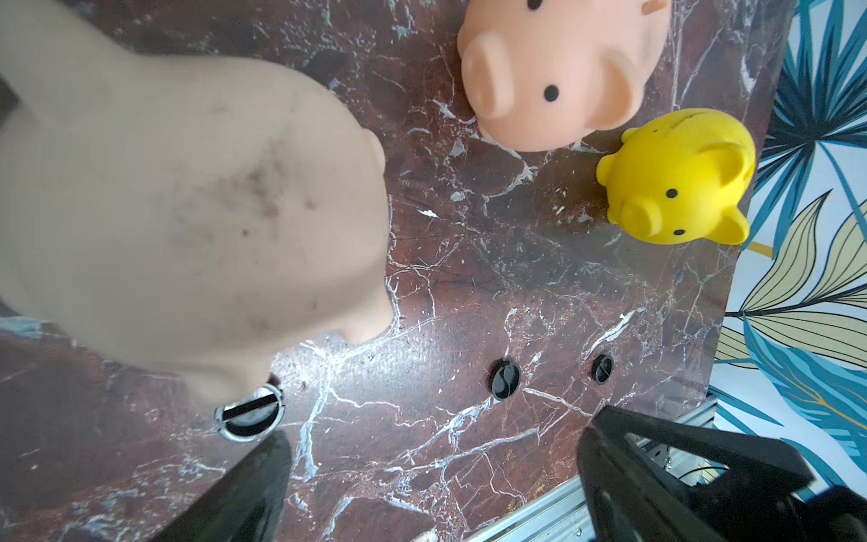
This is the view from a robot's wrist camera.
Prompt: hey, quick one: if someone slid the peach rounded plastic piggy bank seen at column 561, row 61 over to the yellow piggy bank seen at column 678, row 174, would it be getting closer to the camera or farther from it?
Response: farther

Prompt: Relative to the peach rounded plastic piggy bank seen at column 561, row 61, is the gripper positioned on the left or the right in this image?
Response: left

Prompt: Is the yellow piggy bank seen at column 678, row 174 farther left than the robot hand? Yes or no?
Response: no

Prompt: Based on this camera view, which vertical direction (up or down) moves the gripper away from the yellow piggy bank seen at column 678, row 174?
Response: down

Prompt: On the screen, which way vertically is the peach rounded plastic piggy bank seen at column 561, row 61 from the yellow piggy bank seen at column 678, row 174? Up or down?
Response: up

